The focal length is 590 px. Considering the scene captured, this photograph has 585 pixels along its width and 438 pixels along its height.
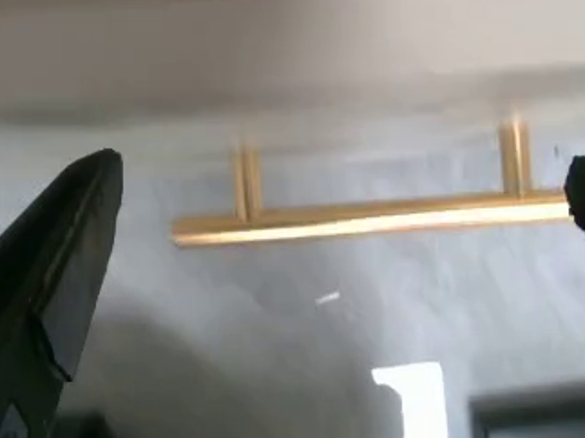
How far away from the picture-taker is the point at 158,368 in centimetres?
66.9

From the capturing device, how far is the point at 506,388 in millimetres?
665

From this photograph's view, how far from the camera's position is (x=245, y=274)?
0.66 meters

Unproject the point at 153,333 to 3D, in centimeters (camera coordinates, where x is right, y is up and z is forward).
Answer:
(-15.5, -12.7, 66.6)

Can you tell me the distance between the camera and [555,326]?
0.66m

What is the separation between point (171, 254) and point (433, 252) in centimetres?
29.1

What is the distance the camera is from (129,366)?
26.36 inches

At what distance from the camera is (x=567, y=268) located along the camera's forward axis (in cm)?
64.6

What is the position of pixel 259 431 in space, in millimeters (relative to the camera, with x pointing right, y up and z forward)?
(-36, -238, 675)

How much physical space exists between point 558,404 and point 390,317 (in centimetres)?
21.4

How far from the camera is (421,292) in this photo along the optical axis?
0.66m

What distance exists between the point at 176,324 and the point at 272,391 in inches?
5.15

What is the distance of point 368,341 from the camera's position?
660 mm

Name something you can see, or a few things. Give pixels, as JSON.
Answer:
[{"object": "gold handle", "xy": [374, 216]}]

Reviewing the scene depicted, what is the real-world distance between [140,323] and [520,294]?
0.43m
